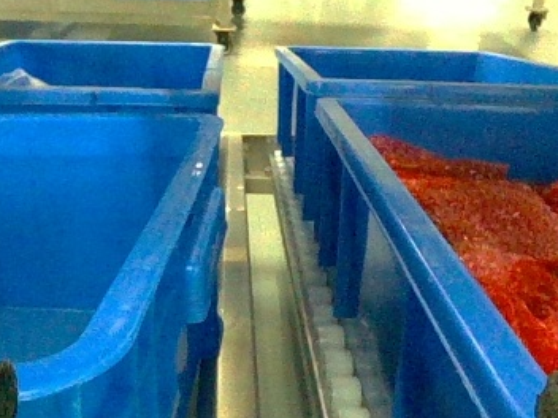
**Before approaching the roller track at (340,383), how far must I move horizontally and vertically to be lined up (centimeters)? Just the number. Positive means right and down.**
(7.6, 26.5)

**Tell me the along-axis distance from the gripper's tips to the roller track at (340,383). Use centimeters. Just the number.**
28.1

